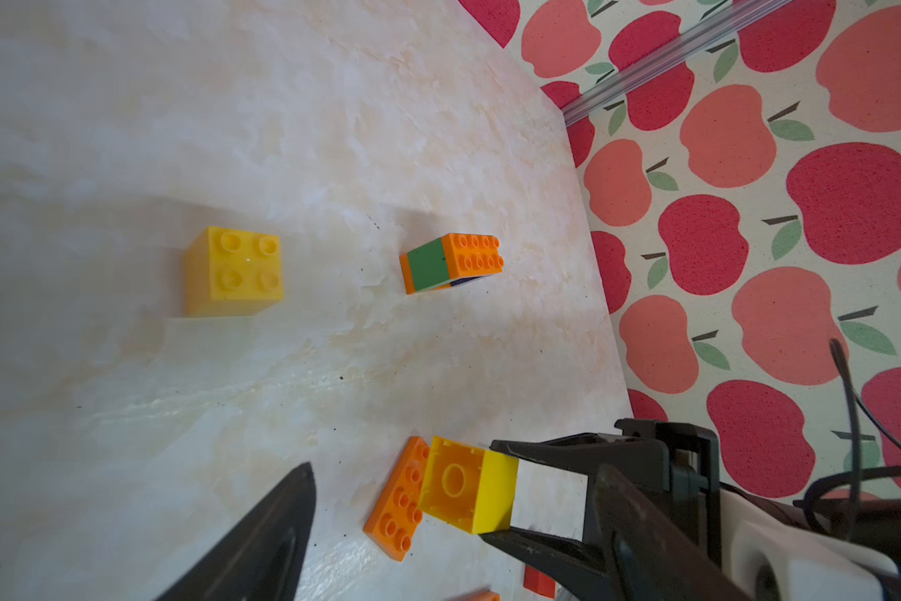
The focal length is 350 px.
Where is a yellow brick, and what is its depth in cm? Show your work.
Position in the image: (231, 258)
Opposite edges: (185, 272), (280, 270)
Size in the image = √((280 - 185)² + (272 - 270)²) = 95 px
Actual size ≈ 4.6 cm
Depth = focal length · actual size / size in the image = 350 · 4.6 / 95 = 16.9 cm
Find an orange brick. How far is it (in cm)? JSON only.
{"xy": [390, 528], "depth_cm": 21.7}
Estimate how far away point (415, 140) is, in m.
0.350
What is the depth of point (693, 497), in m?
0.149
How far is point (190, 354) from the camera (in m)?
0.170
